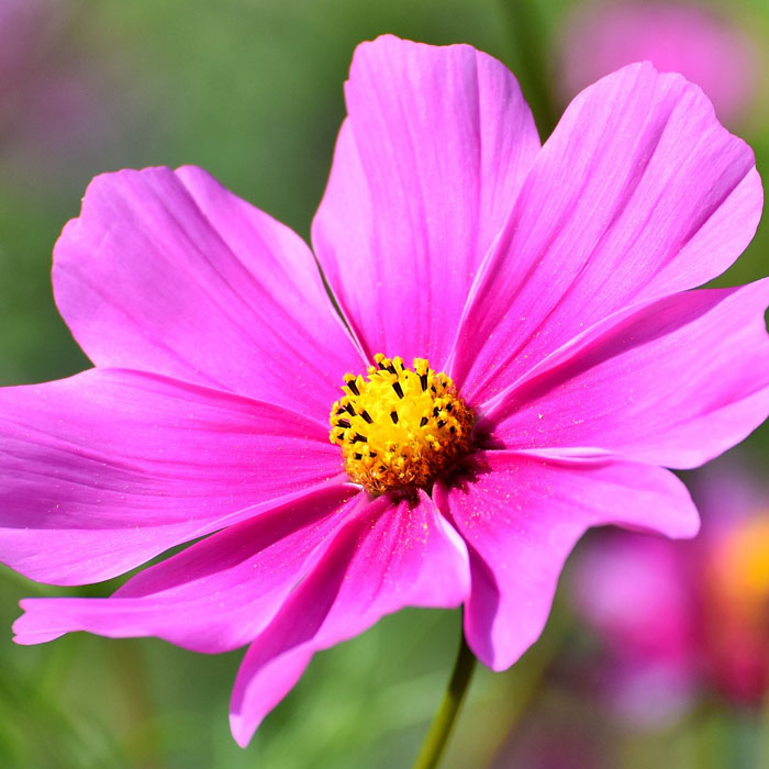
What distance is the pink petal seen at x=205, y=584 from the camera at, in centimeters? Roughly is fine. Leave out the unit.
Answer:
16
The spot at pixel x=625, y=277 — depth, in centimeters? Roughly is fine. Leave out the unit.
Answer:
16
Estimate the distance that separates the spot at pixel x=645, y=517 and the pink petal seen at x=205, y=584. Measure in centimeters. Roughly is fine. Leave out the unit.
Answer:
4
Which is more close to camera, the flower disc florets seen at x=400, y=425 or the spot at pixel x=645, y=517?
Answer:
spot at pixel x=645, y=517
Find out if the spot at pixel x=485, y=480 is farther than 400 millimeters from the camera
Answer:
Nope.
